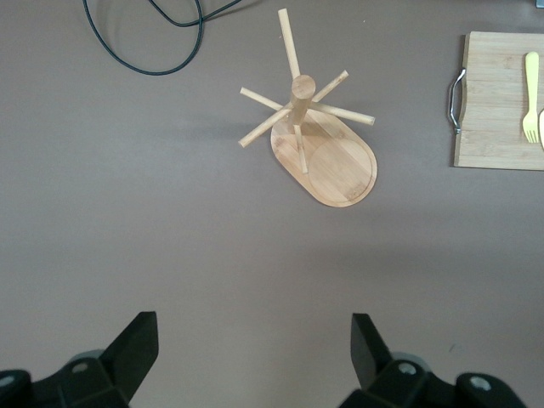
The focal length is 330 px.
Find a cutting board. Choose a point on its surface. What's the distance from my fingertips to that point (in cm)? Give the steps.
Where the fingertips would meet: pixel (253, 332), depth ~ 16.4 cm
Cutting board: pixel (491, 142), depth ~ 60.2 cm
Ahead = object depth - fingertip depth = 60.2 - 16.4 = 43.8 cm
Right of the fingertips ~ 41.0 cm
Down from the fingertips ~ -18.3 cm
Distance = sqrt(ahead**2 + right**2 + down**2) = sqrt(43.8**2 + 41.0**2 + (-18.3)**2) = 62.7 cm
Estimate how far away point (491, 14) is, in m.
0.598
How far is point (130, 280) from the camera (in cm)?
65.0
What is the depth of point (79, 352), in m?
0.665
